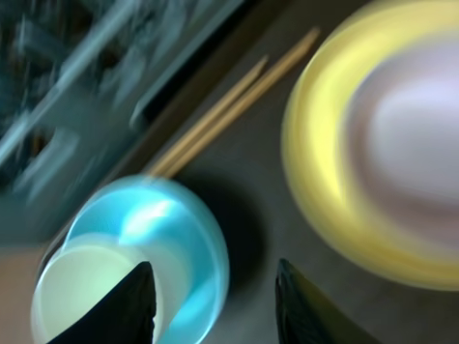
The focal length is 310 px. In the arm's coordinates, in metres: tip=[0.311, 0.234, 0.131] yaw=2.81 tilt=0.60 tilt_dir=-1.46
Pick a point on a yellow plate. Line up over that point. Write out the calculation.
Yellow plate: pixel (392, 24)
Going straight down, the gripper lands at: (263, 240)
Error right in the image ≈ 0.091 m
Error up in the image ≈ 0.149 m
Image right, in the arm's axes = (cos(yaw), sin(yaw)) = (cos(2.81), sin(2.81)) = (-0.946, 0.326)
Image up, in the arm's axes = (-sin(yaw), cos(yaw)) = (-0.326, -0.946)
Move = error right × image right + error up × image up = 0.091 × (-0.946, 0.326) + 0.149 × (-0.326, -0.946) = (-0.135, -0.111) m
Goal = tip + move = (0.311, 0.234) + (-0.135, -0.111) = (0.176, 0.123) m
Length of the move = √((-0.135)² + (-0.111)²) = 0.175 m
Already lined up (within 0.02 m)? 0.175 ≥ 0.02, so no
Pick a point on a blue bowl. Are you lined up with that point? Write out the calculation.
Blue bowl: pixel (144, 209)
Going straight down, the gripper lands at: (263, 240)
Error right in the image ≈ -0.081 m
Error up in the image ≈ 0.022 m
Image right, in the arm's axes = (cos(yaw), sin(yaw)) = (cos(2.81), sin(2.81)) = (-0.946, 0.326)
Image up, in the arm's axes = (-sin(yaw), cos(yaw)) = (-0.326, -0.946)
Move = error right × image right + error up × image up = -0.081 × (-0.946, 0.326) + 0.022 × (-0.326, -0.946) = (0.069, -0.047) m
Goal = tip + move = (0.311, 0.234) + (0.069, -0.047) = (0.380, 0.187) m
Length of the move = √(0.069² + (-0.047)²) = 0.083 m
Lined up (within 0.02 m)? 0.083 ≥ 0.02, so no
